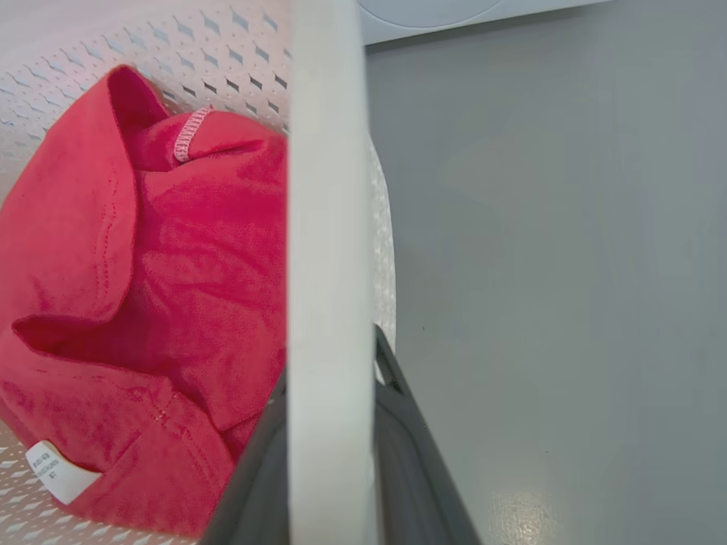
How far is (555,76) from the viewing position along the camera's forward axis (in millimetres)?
187

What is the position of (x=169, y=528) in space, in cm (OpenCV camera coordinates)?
(-8.5, 11.2, 16.4)

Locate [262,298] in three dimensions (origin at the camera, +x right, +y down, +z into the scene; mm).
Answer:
(-41, 11, 159)

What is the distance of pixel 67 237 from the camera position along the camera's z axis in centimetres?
15.6

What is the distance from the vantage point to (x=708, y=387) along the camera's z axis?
0.522 feet

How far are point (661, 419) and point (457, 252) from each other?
0.105 meters

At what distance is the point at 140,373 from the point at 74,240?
0.065 metres

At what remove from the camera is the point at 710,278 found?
16.2cm

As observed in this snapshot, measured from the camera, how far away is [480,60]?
0.197 meters

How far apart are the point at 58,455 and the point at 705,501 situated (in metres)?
0.259

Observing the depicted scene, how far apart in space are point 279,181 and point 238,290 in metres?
0.048

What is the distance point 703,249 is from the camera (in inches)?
6.46

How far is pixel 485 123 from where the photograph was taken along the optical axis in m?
0.194

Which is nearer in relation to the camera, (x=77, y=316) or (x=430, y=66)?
(x=77, y=316)

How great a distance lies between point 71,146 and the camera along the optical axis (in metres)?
0.163

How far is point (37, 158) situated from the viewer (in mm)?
169

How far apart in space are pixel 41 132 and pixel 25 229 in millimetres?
67

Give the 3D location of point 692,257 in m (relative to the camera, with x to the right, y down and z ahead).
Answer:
(0.132, -0.006, 0.165)

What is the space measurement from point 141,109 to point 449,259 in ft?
0.508
